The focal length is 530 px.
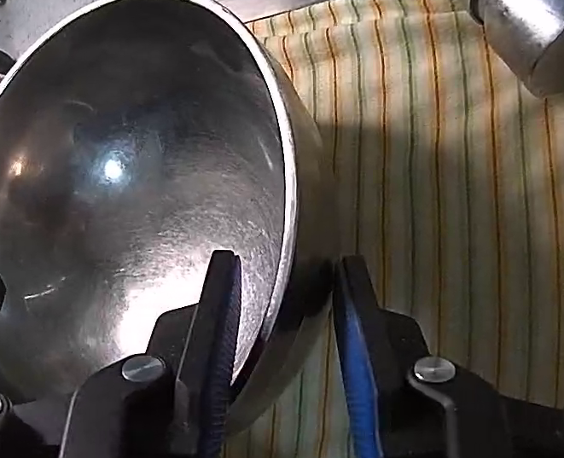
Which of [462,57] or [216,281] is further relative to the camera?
[462,57]

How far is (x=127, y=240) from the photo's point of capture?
18.0cm

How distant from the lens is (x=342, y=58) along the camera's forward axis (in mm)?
183

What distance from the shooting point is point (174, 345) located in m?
0.094

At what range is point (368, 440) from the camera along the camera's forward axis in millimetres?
77

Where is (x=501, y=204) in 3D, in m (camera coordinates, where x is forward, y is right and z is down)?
(0.149, 0.066, -0.006)

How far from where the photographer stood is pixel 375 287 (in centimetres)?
16.4

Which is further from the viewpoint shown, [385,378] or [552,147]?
[552,147]

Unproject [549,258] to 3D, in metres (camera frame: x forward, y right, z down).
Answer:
(0.141, 0.078, 0.011)

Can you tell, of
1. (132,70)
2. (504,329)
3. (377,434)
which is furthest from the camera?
(132,70)

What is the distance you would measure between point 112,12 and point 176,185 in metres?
0.061

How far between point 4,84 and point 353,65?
12.8cm

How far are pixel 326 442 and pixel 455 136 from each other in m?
0.107

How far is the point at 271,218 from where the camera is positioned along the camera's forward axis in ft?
0.503

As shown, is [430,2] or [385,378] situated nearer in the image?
[385,378]

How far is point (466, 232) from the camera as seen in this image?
0.503 ft

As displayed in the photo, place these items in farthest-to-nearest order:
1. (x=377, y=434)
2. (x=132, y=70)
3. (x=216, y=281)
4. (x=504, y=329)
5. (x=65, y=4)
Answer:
(x=65, y=4)
(x=132, y=70)
(x=504, y=329)
(x=216, y=281)
(x=377, y=434)

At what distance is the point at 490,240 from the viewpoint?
0.149 metres

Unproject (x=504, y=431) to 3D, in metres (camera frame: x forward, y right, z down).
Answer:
(0.068, 0.032, 0.031)

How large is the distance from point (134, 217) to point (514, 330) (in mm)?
129

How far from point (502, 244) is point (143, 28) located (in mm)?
130

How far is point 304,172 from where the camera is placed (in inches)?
4.32
